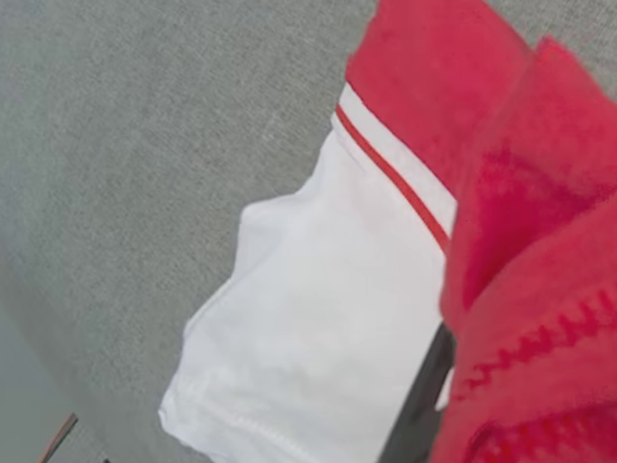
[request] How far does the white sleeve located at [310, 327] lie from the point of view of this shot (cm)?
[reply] 19.2 centimeters
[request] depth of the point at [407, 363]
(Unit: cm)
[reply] 17.2 centimeters
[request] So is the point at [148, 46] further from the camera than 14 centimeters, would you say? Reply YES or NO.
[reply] YES
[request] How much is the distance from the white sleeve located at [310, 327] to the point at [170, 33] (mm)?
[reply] 182 millimeters
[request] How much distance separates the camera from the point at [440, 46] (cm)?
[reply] 18.3 centimeters
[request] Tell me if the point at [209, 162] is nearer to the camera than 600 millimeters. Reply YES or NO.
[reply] YES
